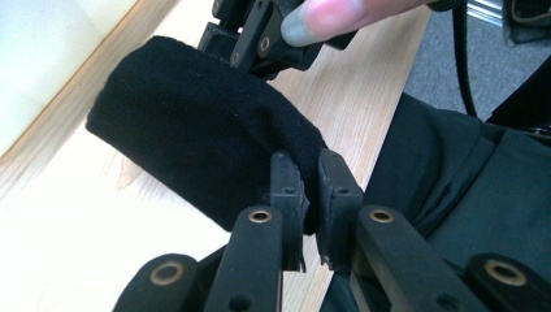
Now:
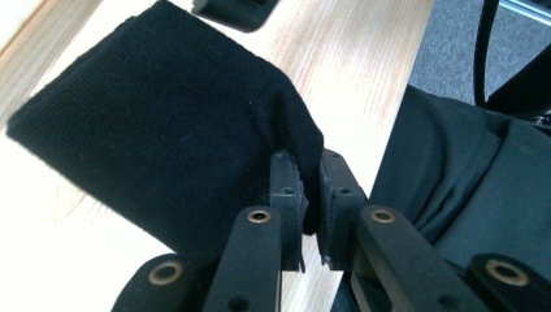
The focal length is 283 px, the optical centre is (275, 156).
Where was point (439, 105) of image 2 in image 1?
[438, 114]
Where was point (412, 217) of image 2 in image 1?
[412, 211]
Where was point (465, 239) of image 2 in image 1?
[460, 230]
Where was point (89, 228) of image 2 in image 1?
[143, 196]
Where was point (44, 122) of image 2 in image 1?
[136, 101]
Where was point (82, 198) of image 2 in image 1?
[139, 173]
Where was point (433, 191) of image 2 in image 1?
[431, 188]
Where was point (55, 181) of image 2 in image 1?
[118, 159]
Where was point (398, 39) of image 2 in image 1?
[395, 54]
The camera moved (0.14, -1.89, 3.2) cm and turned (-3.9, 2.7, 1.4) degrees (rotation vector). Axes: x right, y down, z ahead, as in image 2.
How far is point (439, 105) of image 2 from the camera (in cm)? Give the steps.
Match in image 1: (438, 114)
Lens distortion: small
Corrected for the turn = (438, 114) rotated by (3.9, -2.7, -1.4) degrees = (421, 92)
Parallax in x = 421 - 439 = -18 px
Pixels from centre = 421 - 275 = 146 px
Depth = (focal length * move right - pixels from centre * move ahead) / parallax = (283 * 0.14 - 146 * 3.2) / (-18) = (39.62 - 467.2) / (-18) = -427.58 / (-18) = 23.8 cm
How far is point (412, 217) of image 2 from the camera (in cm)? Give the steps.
Match in image 1: (412, 211)
Lens distortion: small
Corrected for the turn = (412, 211) rotated by (3.9, -2.7, -1.4) degrees = (396, 187)
Parallax in y = 187 - 217 = -30 px
Pixels from centre = 187 - 156 = 31 px
Depth = (focal length * move down - pixels from centre * move ahead) / parallax = (283 * (-1.89) - 31 * 3.2) / (-30) = (-534.87 - 99.2) / (-30) = -634.07 / (-30) = 21.1 cm
